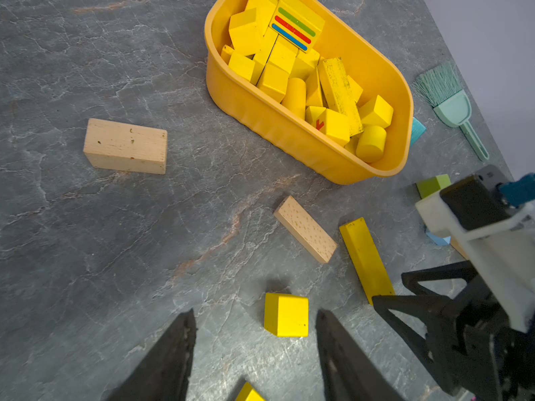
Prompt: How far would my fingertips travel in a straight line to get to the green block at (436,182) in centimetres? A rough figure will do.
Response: Approximately 35 centimeters

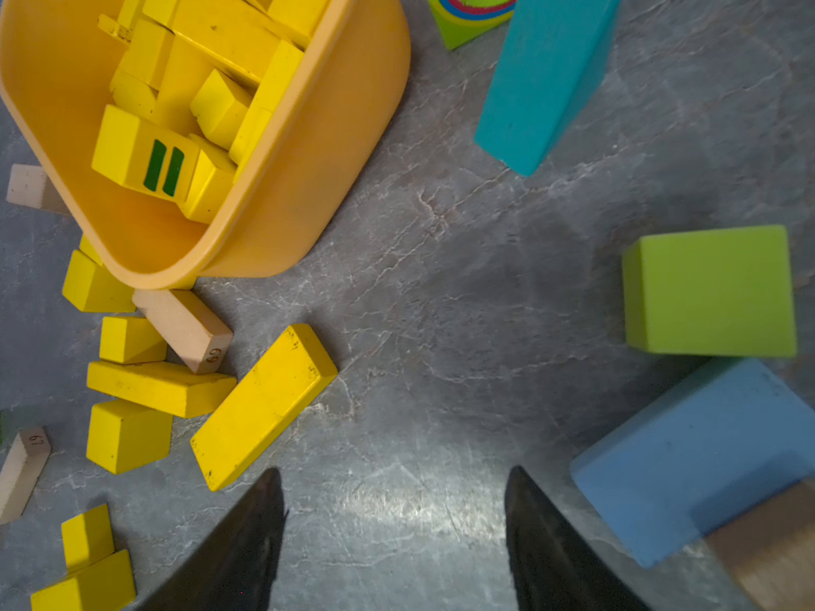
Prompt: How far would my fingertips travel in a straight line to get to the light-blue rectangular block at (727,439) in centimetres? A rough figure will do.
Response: Approximately 9 centimeters

